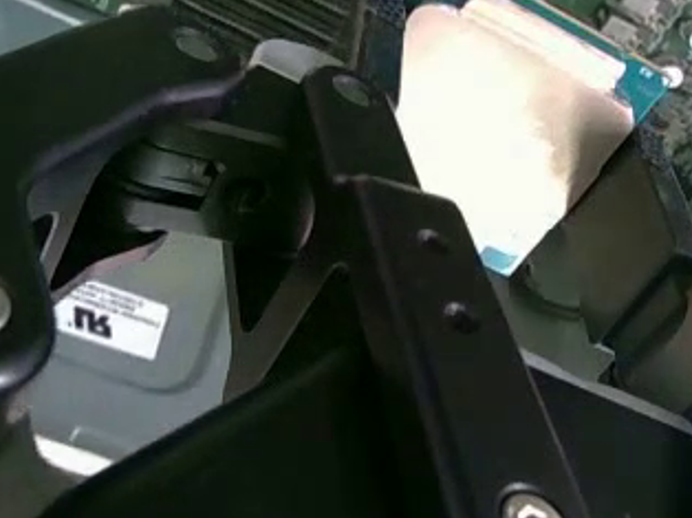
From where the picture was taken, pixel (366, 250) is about 9 centimetres away.
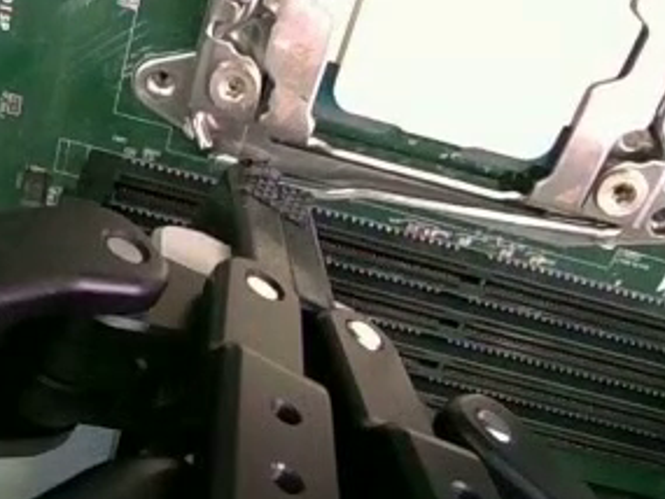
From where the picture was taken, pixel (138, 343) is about 11 centimetres away.
